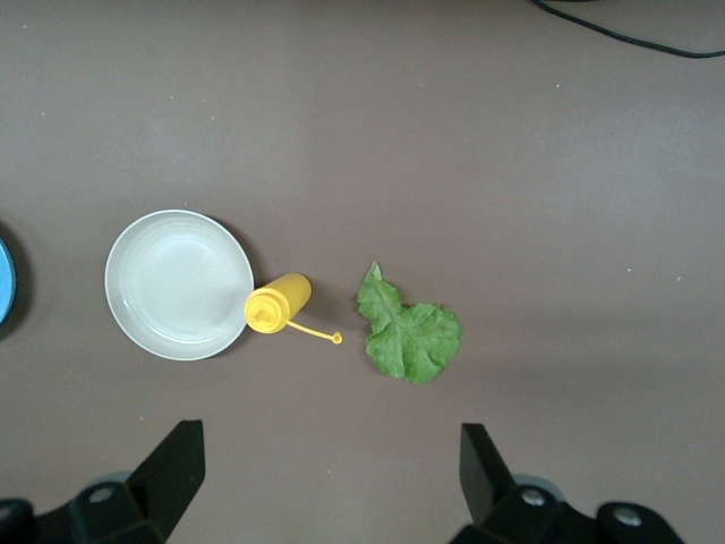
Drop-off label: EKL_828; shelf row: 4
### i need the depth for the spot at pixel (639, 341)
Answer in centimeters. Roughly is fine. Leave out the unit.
57

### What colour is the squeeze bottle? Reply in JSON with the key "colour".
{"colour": "yellow"}

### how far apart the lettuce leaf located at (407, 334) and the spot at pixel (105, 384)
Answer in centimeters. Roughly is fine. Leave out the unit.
43

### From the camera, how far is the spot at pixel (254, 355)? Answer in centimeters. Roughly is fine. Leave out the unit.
60

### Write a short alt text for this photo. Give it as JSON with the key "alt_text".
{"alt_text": "A plate, a small squeeze bottle and a leaf on a plain surface, with dark gripper parts at the bottom edge."}

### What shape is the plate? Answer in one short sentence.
The plate is round.

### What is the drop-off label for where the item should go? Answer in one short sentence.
The drop-off label is EKL_828.

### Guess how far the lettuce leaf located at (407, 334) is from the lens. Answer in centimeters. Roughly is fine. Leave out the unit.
57

